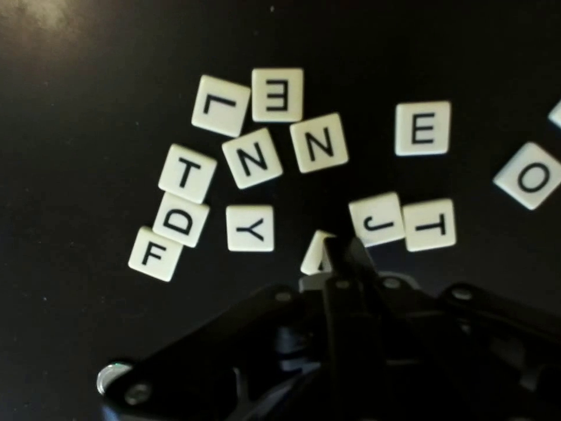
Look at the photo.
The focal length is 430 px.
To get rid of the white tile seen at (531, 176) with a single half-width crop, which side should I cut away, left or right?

Right

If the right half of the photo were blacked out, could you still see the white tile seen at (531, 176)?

No

